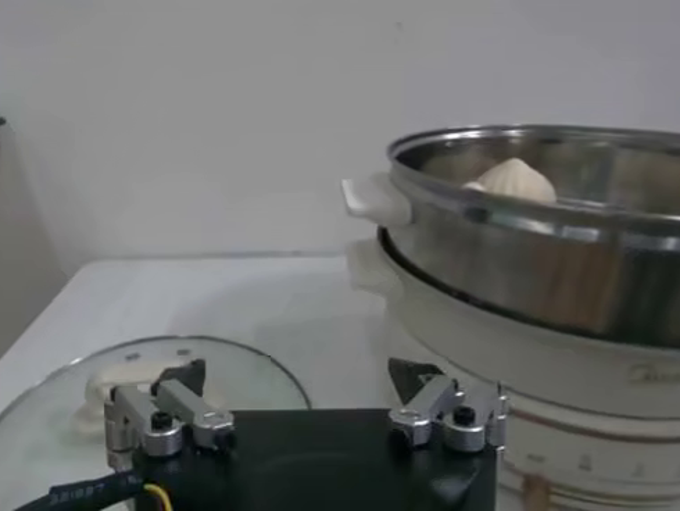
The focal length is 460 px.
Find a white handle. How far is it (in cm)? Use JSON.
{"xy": [376, 203], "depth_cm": 33.3}
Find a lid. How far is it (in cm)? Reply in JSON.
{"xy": [38, 449], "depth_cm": 37.3}
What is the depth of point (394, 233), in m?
0.36
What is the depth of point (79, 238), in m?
0.70
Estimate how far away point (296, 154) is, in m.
0.65
